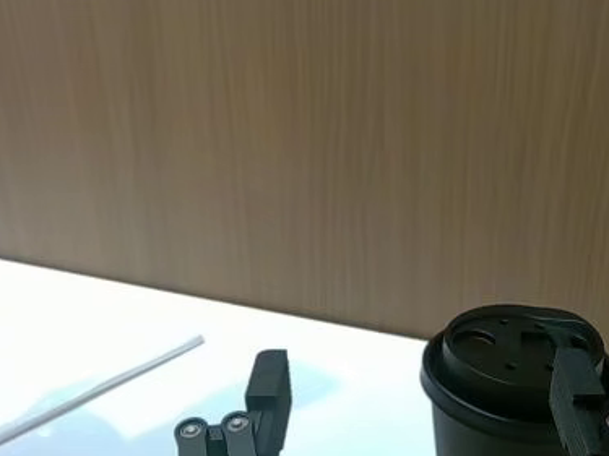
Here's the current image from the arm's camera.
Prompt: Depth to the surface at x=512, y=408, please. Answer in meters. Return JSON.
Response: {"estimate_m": 0.251}

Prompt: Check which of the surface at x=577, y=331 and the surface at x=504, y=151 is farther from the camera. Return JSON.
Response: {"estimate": "surface at x=504, y=151"}

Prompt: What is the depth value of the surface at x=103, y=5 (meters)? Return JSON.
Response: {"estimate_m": 0.499}

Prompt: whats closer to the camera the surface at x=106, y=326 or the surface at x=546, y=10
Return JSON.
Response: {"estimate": "surface at x=546, y=10"}

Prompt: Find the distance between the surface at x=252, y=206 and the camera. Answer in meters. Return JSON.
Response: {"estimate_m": 0.513}

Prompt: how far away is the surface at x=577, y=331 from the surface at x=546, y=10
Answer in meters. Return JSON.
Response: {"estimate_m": 0.202}

